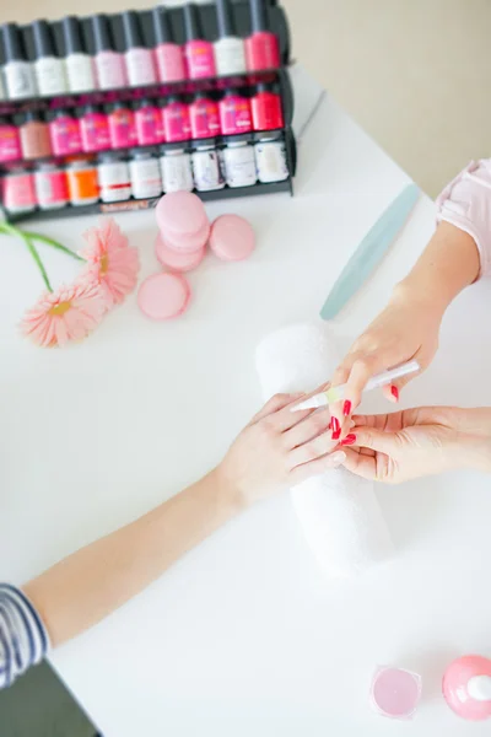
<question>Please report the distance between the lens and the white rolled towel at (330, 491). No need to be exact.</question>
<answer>105cm from the camera.</answer>
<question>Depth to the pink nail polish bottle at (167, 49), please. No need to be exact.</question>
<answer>The depth is 105cm.</answer>
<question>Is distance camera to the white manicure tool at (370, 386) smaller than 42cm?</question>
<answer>no</answer>
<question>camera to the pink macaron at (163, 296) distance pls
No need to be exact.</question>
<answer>Maybe 116cm.</answer>
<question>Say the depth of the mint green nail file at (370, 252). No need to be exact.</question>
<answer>116cm, roughly.</answer>
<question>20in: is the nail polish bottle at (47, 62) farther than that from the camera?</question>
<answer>yes</answer>
